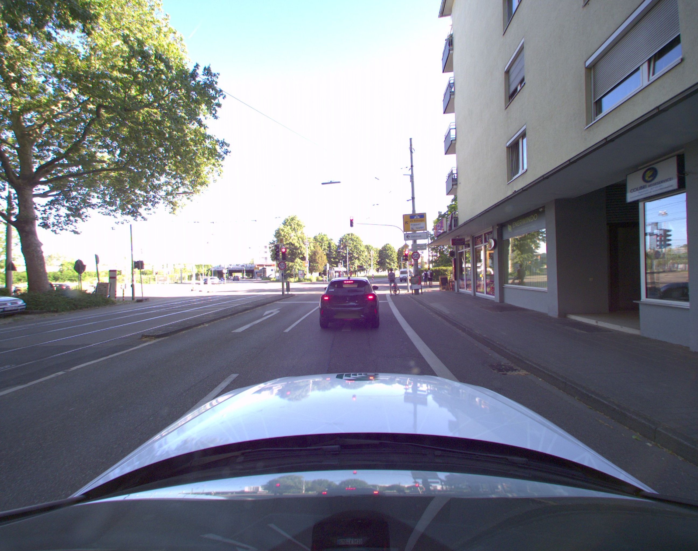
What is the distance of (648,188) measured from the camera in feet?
15.1

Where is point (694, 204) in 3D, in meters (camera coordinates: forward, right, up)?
(3.91, 5.10, 1.03)

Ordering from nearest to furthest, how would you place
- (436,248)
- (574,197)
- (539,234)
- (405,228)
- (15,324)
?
1. (574,197)
2. (539,234)
3. (15,324)
4. (405,228)
5. (436,248)

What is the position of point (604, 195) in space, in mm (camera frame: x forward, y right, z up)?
(6900, 6609, 2038)

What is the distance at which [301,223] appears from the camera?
6051 centimetres

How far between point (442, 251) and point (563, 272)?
112ft

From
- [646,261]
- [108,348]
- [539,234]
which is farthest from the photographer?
[539,234]

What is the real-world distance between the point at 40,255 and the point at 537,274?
80.2ft

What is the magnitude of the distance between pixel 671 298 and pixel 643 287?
380 millimetres

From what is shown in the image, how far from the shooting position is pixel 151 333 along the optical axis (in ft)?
21.3

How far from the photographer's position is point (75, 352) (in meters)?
5.27

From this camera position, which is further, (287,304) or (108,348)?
(287,304)

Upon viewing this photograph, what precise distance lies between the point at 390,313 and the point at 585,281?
18.9 ft

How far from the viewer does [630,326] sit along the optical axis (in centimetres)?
527

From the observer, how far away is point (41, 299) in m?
13.4

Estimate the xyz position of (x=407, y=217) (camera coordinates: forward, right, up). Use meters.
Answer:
(17.57, 3.62, 3.73)

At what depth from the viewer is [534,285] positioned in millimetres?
9350

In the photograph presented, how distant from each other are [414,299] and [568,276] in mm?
7893

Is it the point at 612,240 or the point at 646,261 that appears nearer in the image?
the point at 646,261

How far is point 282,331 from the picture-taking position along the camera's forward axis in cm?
702

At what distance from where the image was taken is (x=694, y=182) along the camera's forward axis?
3878mm

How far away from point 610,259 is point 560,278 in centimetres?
148

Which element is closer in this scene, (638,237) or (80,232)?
(638,237)
